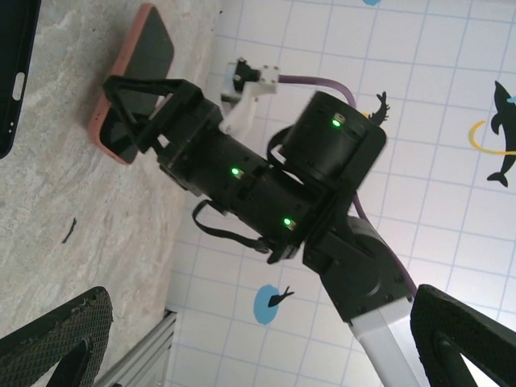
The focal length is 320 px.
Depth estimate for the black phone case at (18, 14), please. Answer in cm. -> 20.5 cm
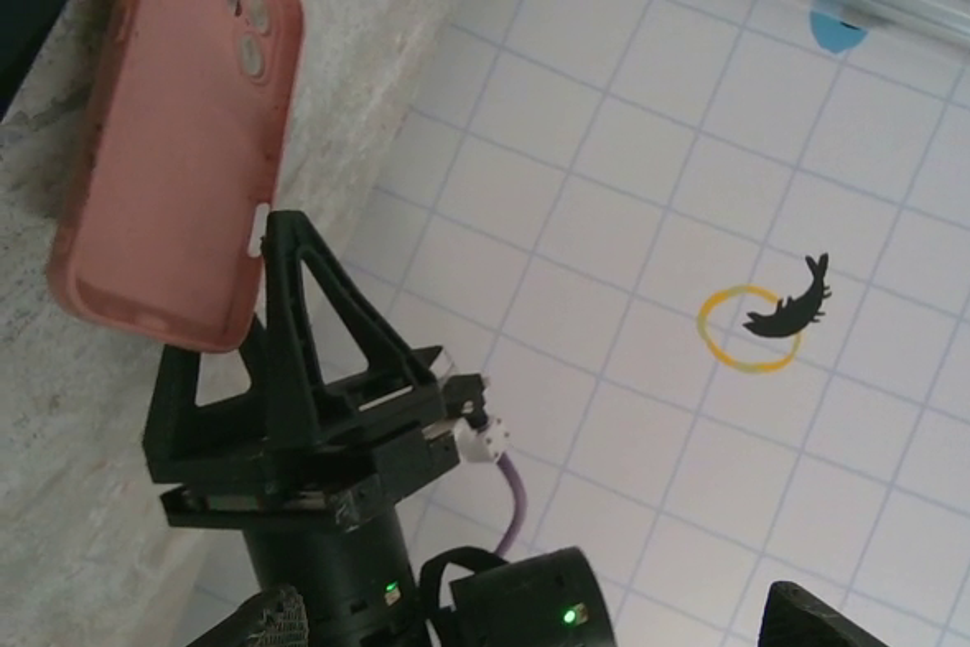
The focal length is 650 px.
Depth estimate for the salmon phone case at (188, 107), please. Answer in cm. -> 21.7 cm
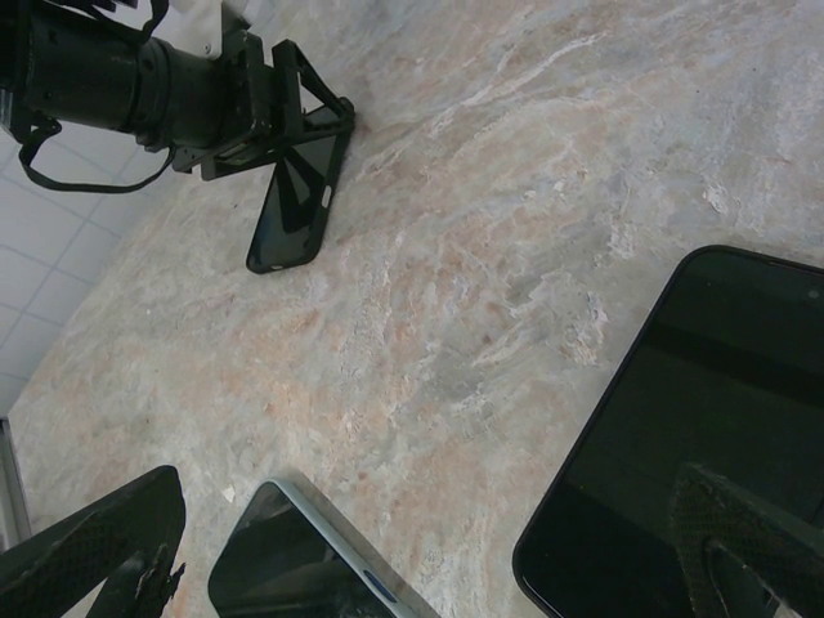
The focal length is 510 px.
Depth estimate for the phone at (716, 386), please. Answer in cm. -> 17.3 cm
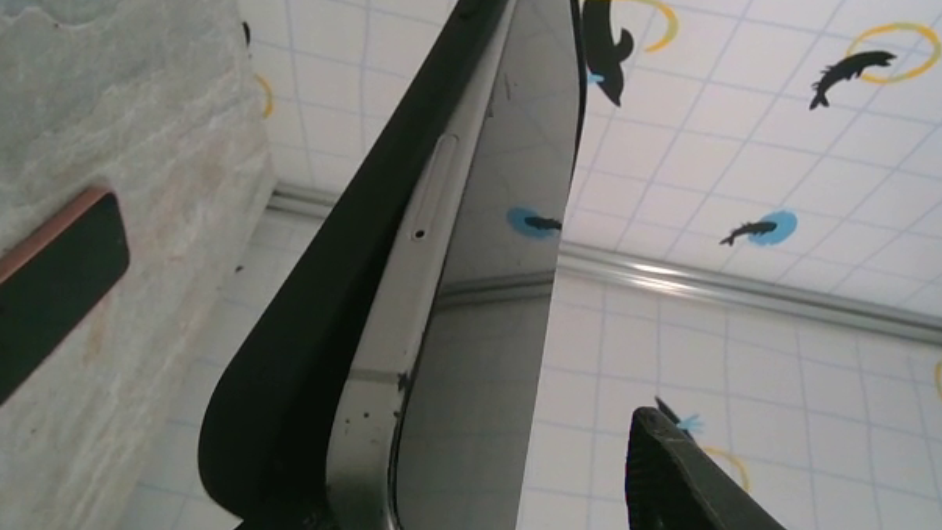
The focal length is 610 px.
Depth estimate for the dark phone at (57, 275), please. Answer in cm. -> 36.5 cm
